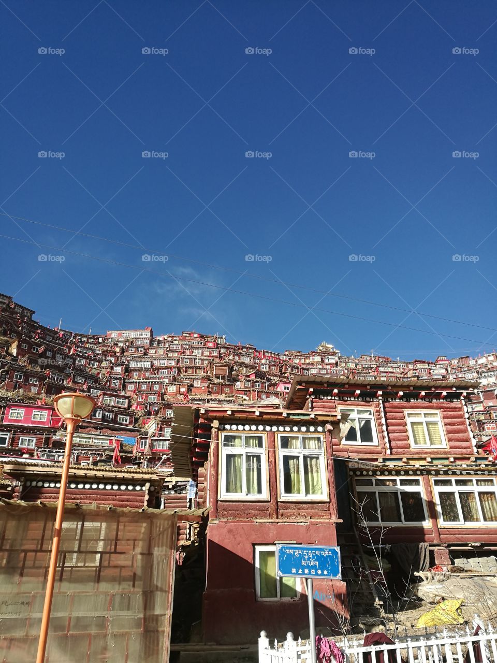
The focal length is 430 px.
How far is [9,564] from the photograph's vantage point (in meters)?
10.7

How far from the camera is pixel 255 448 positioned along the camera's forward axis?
16969 mm

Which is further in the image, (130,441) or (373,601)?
(130,441)

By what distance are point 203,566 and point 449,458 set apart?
13.5 m

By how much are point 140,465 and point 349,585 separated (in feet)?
133

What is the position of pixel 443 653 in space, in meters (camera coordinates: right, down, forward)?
(4.38, 7.25, 9.73)

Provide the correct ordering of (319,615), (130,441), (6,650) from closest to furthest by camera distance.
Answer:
(6,650) < (319,615) < (130,441)

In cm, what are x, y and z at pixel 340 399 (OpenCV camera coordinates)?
(534, 390, 2500)

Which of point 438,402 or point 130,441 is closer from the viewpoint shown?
point 438,402

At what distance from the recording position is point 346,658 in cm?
797

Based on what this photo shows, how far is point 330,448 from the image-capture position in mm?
17219

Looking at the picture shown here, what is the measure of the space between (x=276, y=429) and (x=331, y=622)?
6.63 m

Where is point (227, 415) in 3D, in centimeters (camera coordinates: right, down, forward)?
(-83, 331, 1714)

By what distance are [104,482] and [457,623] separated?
15848 mm

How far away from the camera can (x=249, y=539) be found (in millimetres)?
15344

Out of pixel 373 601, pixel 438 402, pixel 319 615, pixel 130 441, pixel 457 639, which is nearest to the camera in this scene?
pixel 457 639

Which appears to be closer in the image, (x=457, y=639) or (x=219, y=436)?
(x=457, y=639)

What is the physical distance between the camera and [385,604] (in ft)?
53.9

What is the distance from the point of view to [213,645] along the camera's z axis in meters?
13.4

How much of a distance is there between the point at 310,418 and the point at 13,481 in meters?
14.4

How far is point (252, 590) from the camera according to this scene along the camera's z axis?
1452cm

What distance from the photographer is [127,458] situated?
52.6m

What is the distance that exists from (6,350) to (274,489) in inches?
2993
